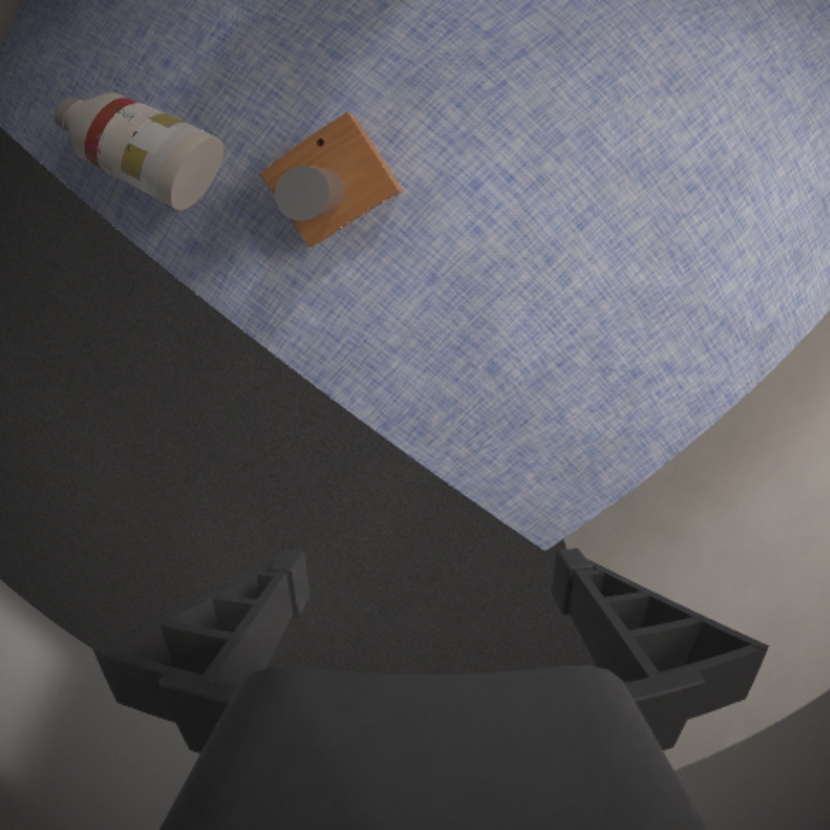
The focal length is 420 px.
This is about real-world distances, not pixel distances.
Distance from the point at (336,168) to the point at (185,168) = 10.8 cm
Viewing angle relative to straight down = 31°
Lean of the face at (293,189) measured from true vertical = 90°
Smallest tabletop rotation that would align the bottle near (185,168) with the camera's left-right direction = 33°
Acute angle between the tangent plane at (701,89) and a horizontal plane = 0°
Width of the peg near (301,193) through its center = 3.4 cm
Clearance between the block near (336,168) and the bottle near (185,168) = 4.8 cm
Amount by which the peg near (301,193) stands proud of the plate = 4.2 cm
